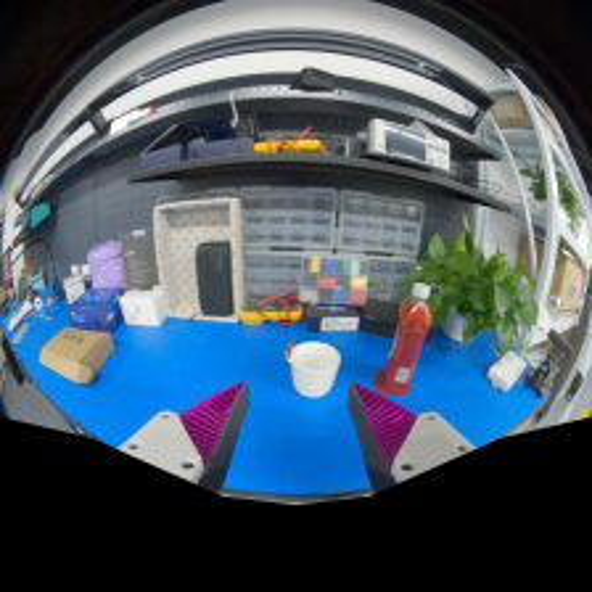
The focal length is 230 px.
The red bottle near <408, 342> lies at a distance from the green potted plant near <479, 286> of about 27 cm.
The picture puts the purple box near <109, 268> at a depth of 60 cm.
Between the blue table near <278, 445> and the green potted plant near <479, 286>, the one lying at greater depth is the green potted plant.
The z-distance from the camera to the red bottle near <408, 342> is 37 cm.
